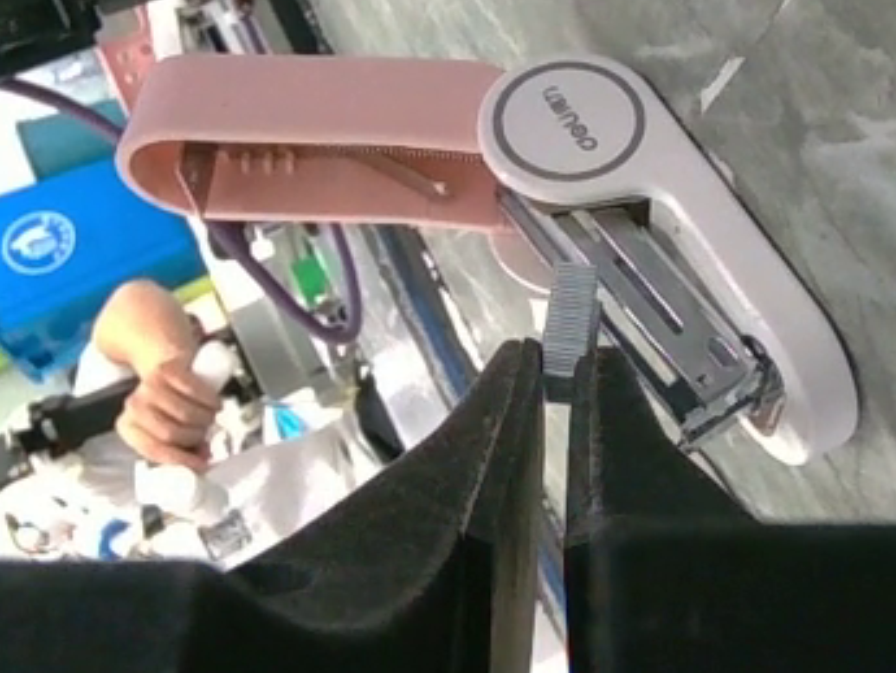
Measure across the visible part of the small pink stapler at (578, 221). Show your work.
True size ≈ 9.8 cm
Edge pixels: (214, 55), (836, 338)
Size in the image = √((836 - 214)² + (338 - 55)²) = 683 px
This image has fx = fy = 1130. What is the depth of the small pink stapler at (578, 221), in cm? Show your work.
Depth = focal length × true size / size in the image = 1130 × 9.8 / 683 = 16.2 cm
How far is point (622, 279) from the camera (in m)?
0.156
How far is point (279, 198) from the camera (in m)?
0.172
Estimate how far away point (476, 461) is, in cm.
9.9
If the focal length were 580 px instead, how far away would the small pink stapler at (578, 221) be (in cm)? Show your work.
Depth = focal length × true size / size in the image = 580 × 9.8 / 683 = 8.3 cm
